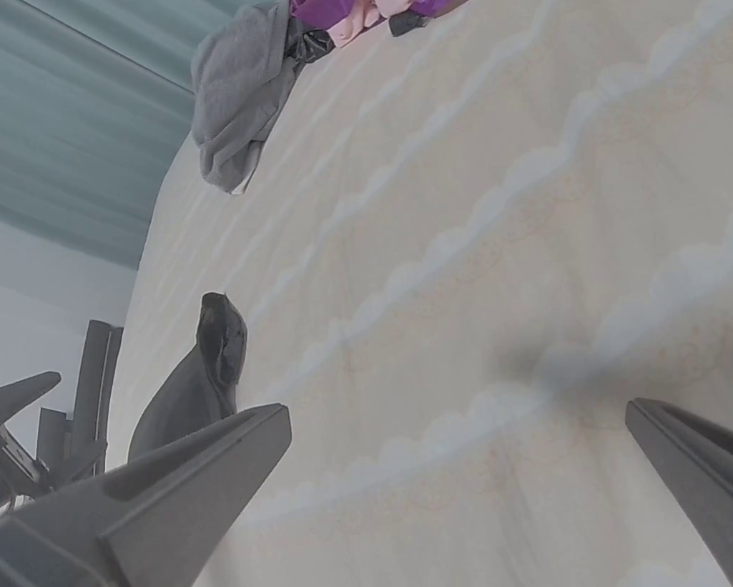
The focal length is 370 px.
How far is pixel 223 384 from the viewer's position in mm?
329

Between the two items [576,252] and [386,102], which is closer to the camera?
[576,252]

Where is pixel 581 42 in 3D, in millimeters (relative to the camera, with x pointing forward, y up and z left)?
(126, 114, -95)

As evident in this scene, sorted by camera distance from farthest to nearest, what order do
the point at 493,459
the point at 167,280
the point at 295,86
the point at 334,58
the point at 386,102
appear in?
the point at 167,280 → the point at 295,86 → the point at 334,58 → the point at 386,102 → the point at 493,459

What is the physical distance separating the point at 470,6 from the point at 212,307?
1.148 ft

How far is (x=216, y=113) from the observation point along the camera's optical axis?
0.423 metres

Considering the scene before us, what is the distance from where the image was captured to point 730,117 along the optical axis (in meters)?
0.076

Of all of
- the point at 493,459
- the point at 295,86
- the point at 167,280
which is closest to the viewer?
the point at 493,459

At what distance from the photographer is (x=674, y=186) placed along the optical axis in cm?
9.1

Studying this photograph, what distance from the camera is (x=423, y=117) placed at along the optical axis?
0.206 metres

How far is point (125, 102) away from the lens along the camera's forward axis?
1.514 metres

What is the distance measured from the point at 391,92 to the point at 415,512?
0.255m

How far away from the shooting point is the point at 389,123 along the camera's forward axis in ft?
0.766

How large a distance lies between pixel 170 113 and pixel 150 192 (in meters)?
0.597

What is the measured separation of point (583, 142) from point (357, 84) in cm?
22.7

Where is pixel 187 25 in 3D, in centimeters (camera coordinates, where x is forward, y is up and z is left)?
(124.9, 104.3, 80.2)

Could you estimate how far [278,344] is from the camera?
278 millimetres

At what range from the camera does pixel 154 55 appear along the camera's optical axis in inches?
52.87

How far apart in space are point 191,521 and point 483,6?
279 mm

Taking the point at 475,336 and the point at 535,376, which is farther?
the point at 475,336

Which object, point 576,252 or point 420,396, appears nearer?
point 576,252

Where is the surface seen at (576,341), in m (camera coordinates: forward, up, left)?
(0.113, -0.018, -0.070)

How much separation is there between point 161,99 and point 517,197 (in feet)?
6.360
